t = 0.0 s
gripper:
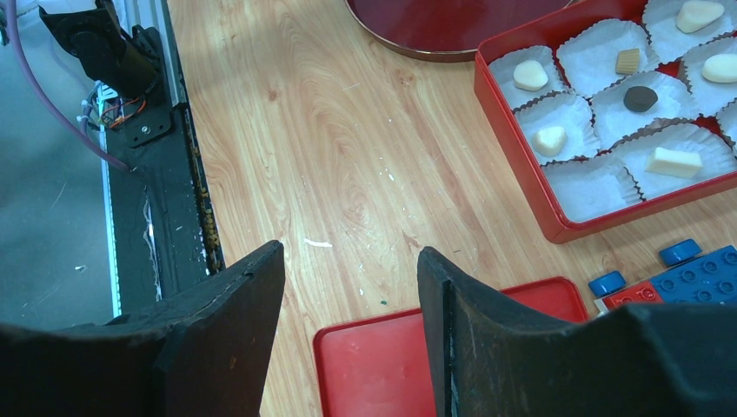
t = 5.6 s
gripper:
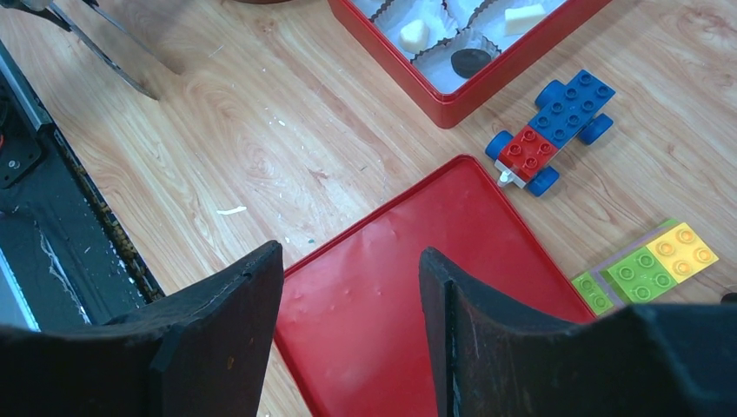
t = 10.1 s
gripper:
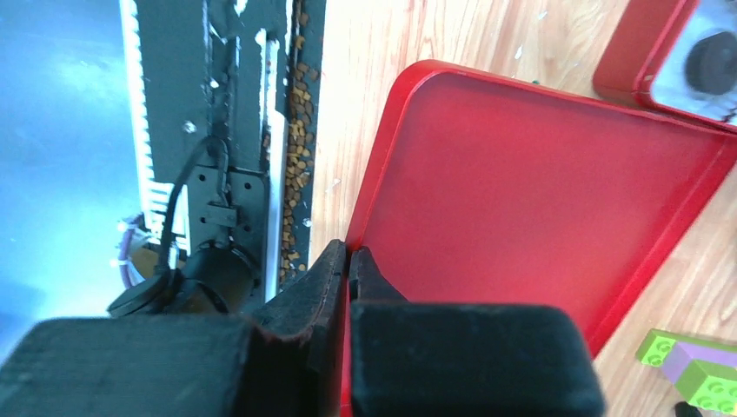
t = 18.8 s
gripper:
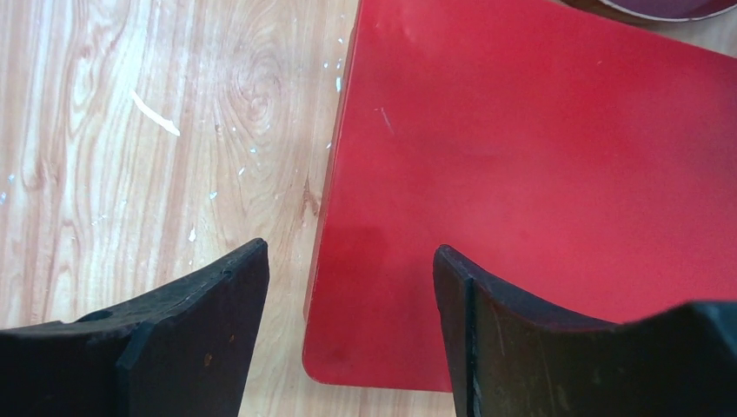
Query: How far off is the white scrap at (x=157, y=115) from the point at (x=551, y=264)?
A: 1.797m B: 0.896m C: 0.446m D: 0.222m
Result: D
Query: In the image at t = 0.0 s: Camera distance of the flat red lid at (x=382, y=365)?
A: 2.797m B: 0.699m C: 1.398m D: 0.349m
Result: D
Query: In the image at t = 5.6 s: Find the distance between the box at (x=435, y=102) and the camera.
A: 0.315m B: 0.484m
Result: A
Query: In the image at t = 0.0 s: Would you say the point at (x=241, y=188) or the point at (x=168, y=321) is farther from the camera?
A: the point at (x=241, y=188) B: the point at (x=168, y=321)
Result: A
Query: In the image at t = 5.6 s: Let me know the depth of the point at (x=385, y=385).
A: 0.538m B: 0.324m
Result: B
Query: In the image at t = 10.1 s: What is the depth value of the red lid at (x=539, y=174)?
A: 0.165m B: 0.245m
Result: A
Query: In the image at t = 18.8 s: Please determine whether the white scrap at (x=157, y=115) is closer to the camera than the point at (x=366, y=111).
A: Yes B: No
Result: B
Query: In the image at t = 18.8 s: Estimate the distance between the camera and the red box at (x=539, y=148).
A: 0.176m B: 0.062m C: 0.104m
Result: A
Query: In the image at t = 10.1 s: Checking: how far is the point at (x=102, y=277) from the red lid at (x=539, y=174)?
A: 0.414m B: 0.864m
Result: A
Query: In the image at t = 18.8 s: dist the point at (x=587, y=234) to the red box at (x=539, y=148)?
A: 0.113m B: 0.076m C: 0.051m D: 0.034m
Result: C
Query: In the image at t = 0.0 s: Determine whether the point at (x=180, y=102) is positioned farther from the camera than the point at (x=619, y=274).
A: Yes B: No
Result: A
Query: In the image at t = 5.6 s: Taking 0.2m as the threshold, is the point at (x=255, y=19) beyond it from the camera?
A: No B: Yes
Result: B
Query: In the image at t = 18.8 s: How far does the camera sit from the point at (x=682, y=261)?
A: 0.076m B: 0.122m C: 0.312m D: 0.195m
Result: D
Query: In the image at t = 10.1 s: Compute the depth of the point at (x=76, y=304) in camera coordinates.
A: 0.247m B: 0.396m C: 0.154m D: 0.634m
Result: B
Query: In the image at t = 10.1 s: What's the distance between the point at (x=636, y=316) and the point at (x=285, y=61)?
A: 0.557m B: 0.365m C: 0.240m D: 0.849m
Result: B
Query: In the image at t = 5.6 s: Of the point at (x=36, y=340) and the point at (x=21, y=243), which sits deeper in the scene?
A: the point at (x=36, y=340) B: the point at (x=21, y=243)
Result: B
